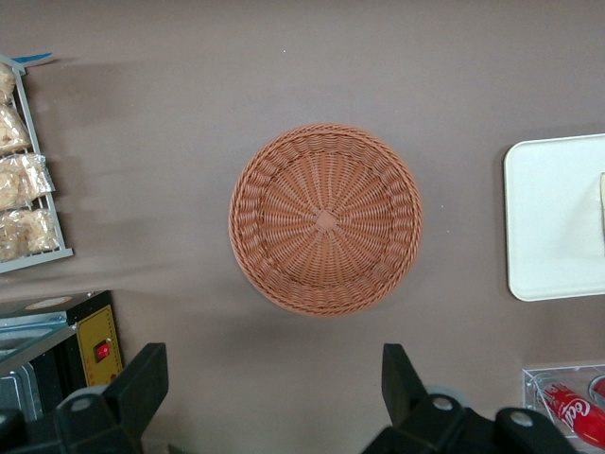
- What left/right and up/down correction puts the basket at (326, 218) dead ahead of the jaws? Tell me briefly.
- Jog 50mm to the right and 2mm up.
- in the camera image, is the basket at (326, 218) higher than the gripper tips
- Yes.
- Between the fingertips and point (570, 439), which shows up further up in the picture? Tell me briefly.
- In the picture, the fingertips appear further up.
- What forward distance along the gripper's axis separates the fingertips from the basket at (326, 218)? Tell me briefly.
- Still 440mm.
